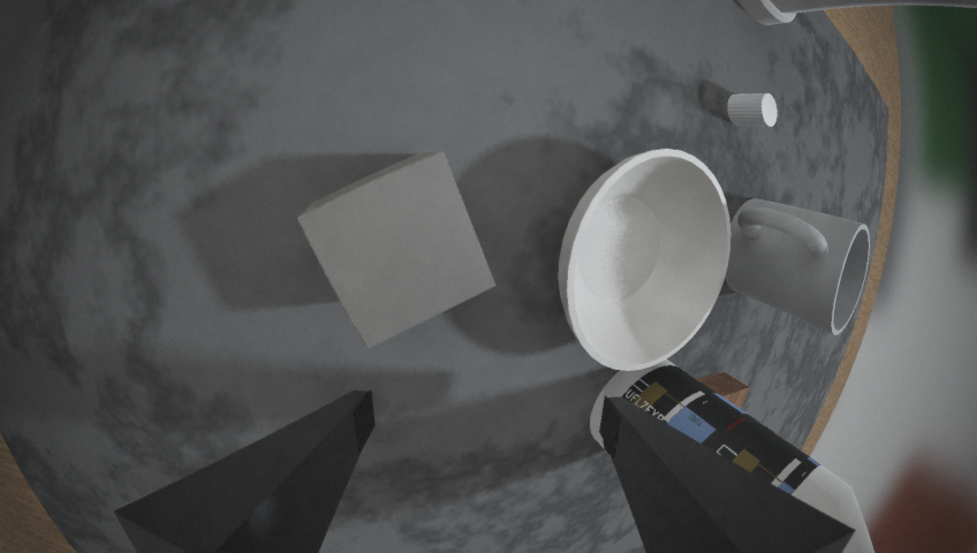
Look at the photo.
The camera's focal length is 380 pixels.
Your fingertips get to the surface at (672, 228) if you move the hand 97 mm right, 78 mm up and 44 mm forward.
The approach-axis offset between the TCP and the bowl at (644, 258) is 46 mm.
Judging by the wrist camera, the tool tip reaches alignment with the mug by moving up.
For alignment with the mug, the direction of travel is right.
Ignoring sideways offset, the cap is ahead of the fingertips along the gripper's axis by 41 mm.
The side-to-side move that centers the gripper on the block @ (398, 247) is 25 mm left.
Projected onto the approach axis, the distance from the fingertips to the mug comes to 25 mm.
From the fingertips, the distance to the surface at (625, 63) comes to 175 mm.
